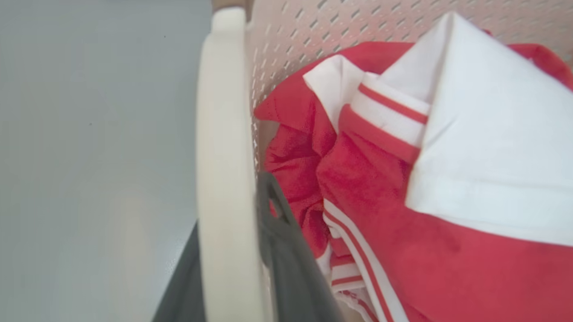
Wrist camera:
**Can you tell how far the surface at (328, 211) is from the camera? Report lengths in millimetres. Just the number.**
162

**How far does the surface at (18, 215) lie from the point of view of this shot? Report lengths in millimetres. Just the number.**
343

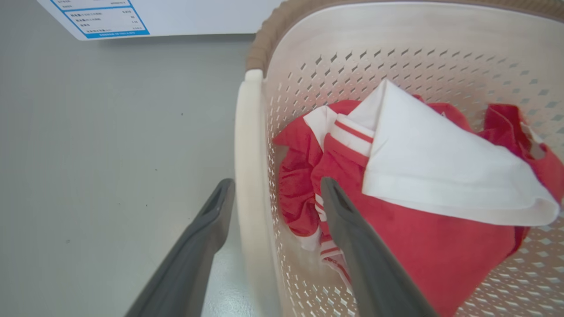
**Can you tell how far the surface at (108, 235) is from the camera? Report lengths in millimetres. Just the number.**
203

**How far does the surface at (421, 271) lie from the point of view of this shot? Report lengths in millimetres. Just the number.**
134

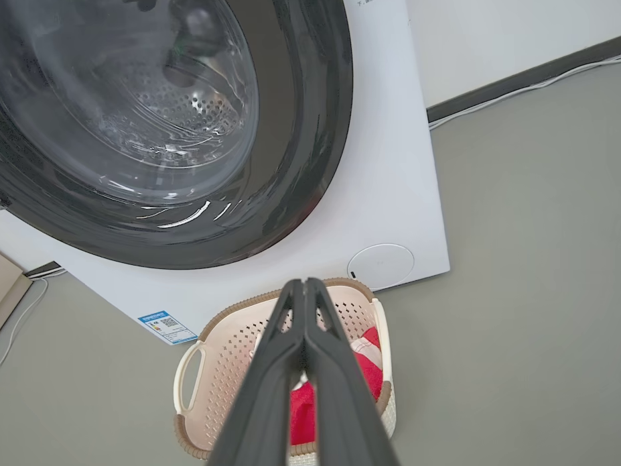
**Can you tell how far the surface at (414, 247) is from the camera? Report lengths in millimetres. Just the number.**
476

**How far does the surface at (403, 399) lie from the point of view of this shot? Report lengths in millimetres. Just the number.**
451

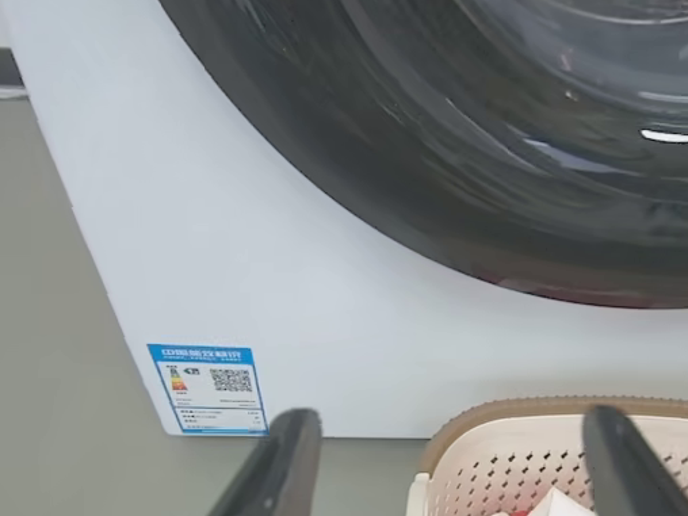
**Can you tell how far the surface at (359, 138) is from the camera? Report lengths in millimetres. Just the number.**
312

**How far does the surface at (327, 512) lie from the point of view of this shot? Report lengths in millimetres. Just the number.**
476

